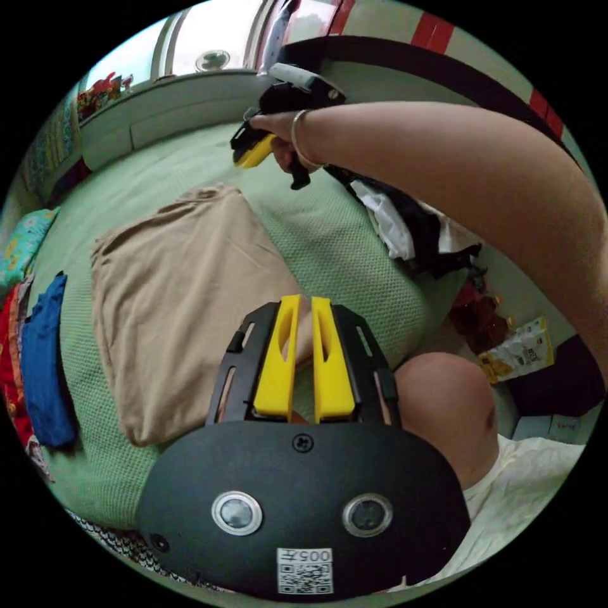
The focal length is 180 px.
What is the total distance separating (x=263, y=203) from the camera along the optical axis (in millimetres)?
356

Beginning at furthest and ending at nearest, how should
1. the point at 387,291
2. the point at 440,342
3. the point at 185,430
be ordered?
the point at 440,342, the point at 387,291, the point at 185,430

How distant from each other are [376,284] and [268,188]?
0.353 meters

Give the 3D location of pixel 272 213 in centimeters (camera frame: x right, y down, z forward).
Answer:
(-7.6, -20.8, 34.7)

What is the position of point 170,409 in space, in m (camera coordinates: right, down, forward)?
(-0.175, 0.127, 0.164)

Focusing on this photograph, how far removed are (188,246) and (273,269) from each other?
15.8cm

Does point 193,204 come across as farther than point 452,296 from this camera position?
No

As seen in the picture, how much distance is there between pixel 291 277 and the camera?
0.287 m

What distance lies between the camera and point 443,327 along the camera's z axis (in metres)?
1.011

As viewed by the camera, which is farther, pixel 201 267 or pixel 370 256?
pixel 370 256

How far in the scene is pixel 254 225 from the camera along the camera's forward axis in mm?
322

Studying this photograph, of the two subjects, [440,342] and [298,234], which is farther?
[440,342]

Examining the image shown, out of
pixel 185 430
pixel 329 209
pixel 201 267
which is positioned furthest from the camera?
pixel 329 209

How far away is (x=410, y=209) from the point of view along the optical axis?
259 millimetres

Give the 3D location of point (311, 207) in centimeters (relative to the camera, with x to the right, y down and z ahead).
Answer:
(1.1, -23.9, 37.6)

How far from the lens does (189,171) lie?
391 mm

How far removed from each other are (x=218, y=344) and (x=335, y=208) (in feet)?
1.258

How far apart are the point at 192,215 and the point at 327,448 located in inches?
16.04

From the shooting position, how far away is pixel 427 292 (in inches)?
13.38

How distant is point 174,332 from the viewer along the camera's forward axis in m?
0.198

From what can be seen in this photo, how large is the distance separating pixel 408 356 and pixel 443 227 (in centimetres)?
24.8

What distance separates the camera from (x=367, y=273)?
320mm

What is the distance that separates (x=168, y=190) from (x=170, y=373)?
49.6 centimetres
